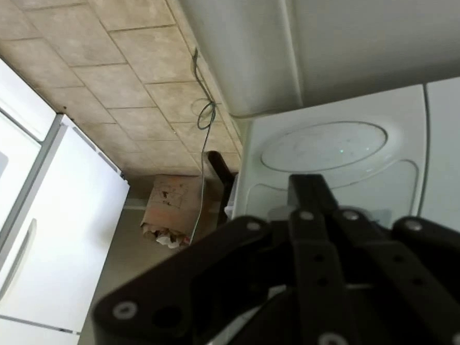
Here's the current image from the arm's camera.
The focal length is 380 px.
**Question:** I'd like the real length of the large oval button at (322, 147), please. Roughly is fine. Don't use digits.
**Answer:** Six centimetres

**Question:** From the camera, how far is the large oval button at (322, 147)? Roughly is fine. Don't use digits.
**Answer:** Nineteen centimetres

